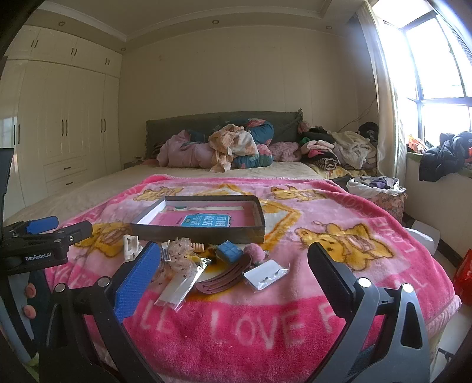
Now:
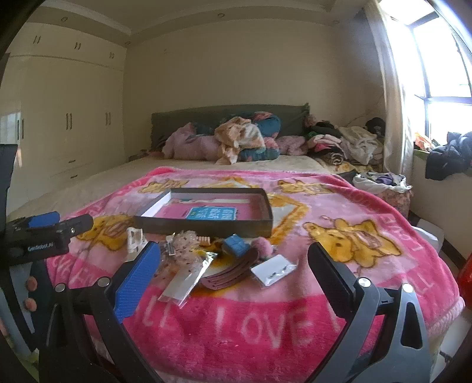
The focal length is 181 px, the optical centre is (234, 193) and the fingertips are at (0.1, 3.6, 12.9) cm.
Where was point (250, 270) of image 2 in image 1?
[242, 274]
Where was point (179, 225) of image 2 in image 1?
[174, 232]
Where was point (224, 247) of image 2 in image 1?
[218, 253]
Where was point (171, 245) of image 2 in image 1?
[167, 252]
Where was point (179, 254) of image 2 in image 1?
[174, 260]
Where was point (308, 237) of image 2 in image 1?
[300, 242]
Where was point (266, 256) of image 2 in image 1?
[259, 261]
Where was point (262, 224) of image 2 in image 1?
[254, 231]
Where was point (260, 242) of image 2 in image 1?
[252, 248]
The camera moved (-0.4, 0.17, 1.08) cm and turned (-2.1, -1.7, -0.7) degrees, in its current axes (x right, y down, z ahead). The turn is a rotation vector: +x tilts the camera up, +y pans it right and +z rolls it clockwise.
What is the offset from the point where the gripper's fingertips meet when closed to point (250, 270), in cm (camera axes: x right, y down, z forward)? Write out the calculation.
Same point in image 1: (242, 274)
Lens distortion: small
Without the rotation = (242, 274) rotated by (2.1, 1.7, 0.7) degrees = (246, 266)
Disparity in x = 246 − 250 = -4 px, too small to triangulate
Estimated depth ≈ 25.7 cm
Right of the camera ≈ 2.3 cm
Down from the camera ≈ 11.7 cm
From the fingertips = (right, down, depth) − fingertips = (2.3, 11.7, 25.7) − (0.1, 3.6, 12.9) = (2.2, 8.1, 12.8) cm
Would closing now pinch that exact spot? no
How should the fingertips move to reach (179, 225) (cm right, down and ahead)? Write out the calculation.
Same point in image 1: (174, 232)
Lens distortion: small
Without the rotation = (174, 232) rotated by (2.1, 1.7, 0.7) degrees = (180, 224)
Disparity in x = 180 − 179 = 1 px, too small to triangulate
Estimated depth ≈ 35.2 cm
Right of the camera ≈ -11.2 cm
Down from the camera ≈ 6.6 cm
From the fingertips = (right, down, depth) − fingertips = (-11.2, 6.6, 35.2) − (0.1, 3.6, 12.9) = (-11.3, 3.0, 22.3) cm
Would closing now pinch that exact spot? no
